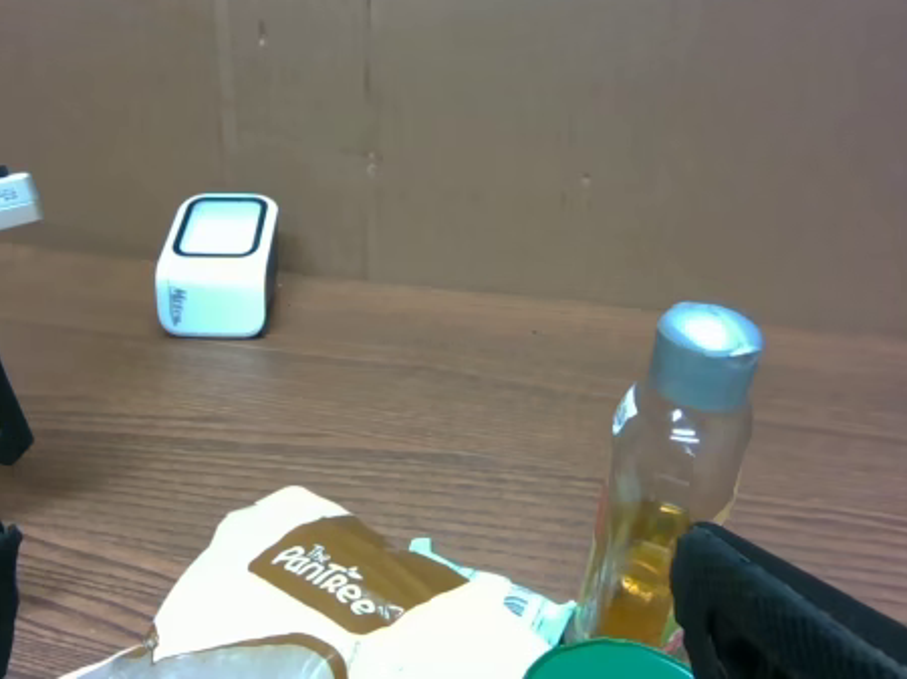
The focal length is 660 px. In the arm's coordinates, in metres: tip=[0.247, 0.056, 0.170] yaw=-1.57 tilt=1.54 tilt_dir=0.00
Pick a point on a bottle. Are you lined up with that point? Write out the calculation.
Bottle: pixel (682, 420)
Spot straight below the gripper: below the picture
Offset right in the picture ≈ 0.102 m
Offset up in the picture ≈ 0.103 m
Picture right, in the arm's axes = (cos(yaw), sin(yaw)) = (cos(-1.57), sin(-1.57)) = (0.001, -1.000)
Picture up, in the arm's axes = (-sin(yaw), cos(yaw)) = (1.000, 0.001)
Move = offset right · picture right + offset up · picture up = 0.102 · (0.001, -1.000) + 0.103 · (1.000, 0.001) = (0.103, -0.102) m
Target = tip + move = (0.247, 0.056) + (0.103, -0.102) = (0.350, -0.046) m
Length of the move = √(0.103² + (-0.102)²) = 0.145 m
Lined up (within 0.02 m)? 0.145 ≥ 0.02, so no
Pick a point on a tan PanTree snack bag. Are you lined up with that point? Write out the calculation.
Tan PanTree snack bag: pixel (301, 601)
Spot straight below the gripper: below the picture
Offset right in the picture ≈ -0.022 m
Offset up in the picture ≈ 0.098 m
Picture right, in the arm's axes = (cos(yaw), sin(yaw)) = (cos(-1.57), sin(-1.57)) = (0.001, -1.000)
Picture up, in the arm's axes = (-sin(yaw), cos(yaw)) = (1.000, 0.001)
Move = offset right · picture right + offset up · picture up = -0.022 · (0.001, -1.000) + 0.098 · (1.000, 0.001) = (0.098, 0.022) m
Target = tip + move = (0.247, 0.056) + (0.098, 0.022) = (0.345, 0.078) m
Length of the move = √(0.098² + 0.022²) = 0.100 m
Lined up (within 0.02 m)? 0.100 ≥ 0.02, so no
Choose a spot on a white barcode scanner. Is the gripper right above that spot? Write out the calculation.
White barcode scanner: pixel (216, 266)
Spot straight below the gripper: below the picture
Offset right in the picture ≈ -0.119 m
Offset up in the picture ≈ 0.414 m
Picture right, in the arm's axes = (cos(yaw), sin(yaw)) = (cos(-1.57), sin(-1.57)) = (0.001, -1.000)
Picture up, in the arm's axes = (-sin(yaw), cos(yaw)) = (1.000, 0.001)
Move = offset right · picture right + offset up · picture up = -0.119 · (0.001, -1.000) + 0.414 · (1.000, 0.001) = (0.414, 0.119) m
Target = tip + move = (0.247, 0.056) + (0.414, 0.119) = (0.661, 0.175) m
Length of the move = √(0.414² + 0.119²) = 0.431 m
Lined up (within 0.02 m)? 0.431 ≥ 0.02, so no
